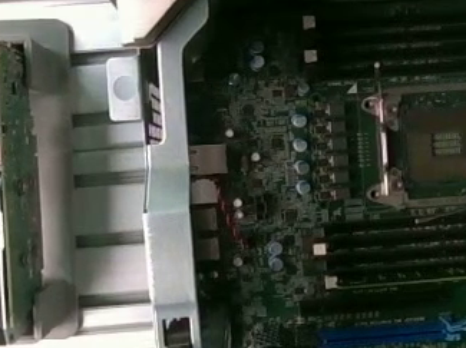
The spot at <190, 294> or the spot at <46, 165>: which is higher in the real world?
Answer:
The spot at <190, 294>
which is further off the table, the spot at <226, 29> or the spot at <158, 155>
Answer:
The spot at <158, 155>
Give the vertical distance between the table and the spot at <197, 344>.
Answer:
6.4 inches
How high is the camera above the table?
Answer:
14.4 inches
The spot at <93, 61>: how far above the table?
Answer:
0.0 inches
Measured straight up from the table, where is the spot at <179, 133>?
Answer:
5.9 inches
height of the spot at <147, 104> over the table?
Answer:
5.9 inches
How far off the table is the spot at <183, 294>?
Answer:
6.5 inches
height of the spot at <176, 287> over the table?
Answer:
6.5 inches
